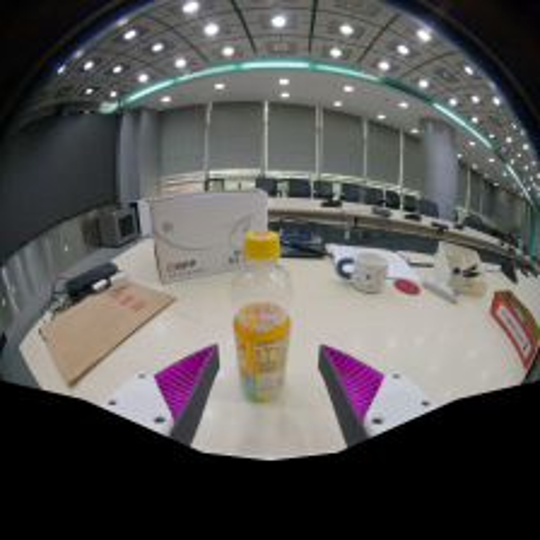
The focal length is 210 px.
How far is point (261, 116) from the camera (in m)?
4.075
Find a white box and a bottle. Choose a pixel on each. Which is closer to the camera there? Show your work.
White box: at (203, 237), depth ~ 51.4 cm
Bottle: at (261, 321), depth ~ 18.6 cm
Depths: 18.6 < 51.4
Closer: bottle
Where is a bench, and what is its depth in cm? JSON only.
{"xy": [411, 338], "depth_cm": 33.4}
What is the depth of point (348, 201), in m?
4.583
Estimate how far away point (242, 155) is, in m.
4.469
